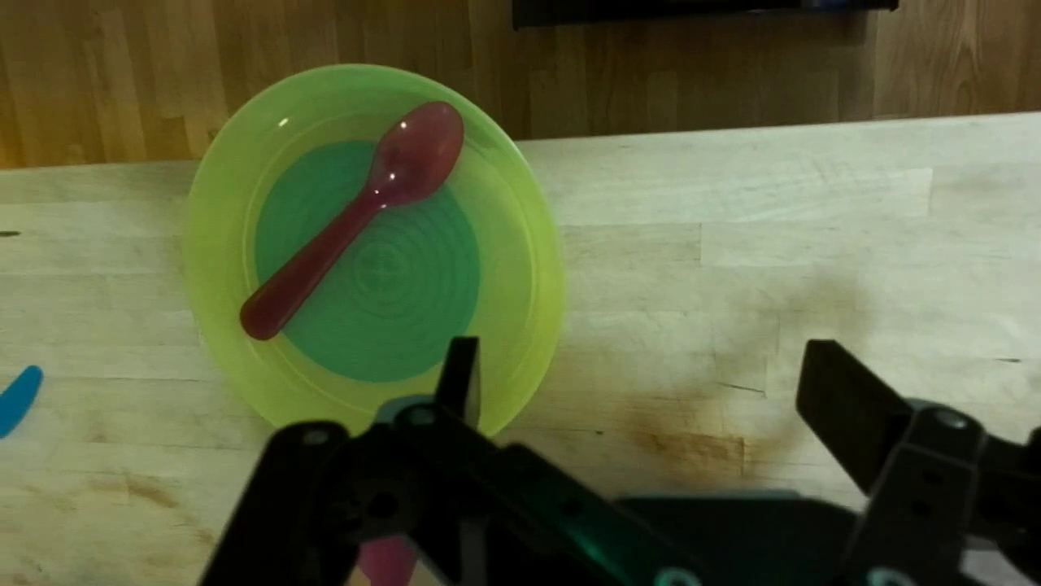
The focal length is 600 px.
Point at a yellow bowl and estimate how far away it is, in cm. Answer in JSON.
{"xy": [450, 271], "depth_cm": 29.3}
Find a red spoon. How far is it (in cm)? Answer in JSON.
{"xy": [420, 145], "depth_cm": 26.3}
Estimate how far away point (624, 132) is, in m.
1.16
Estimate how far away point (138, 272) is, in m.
0.38
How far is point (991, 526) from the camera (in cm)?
11.5
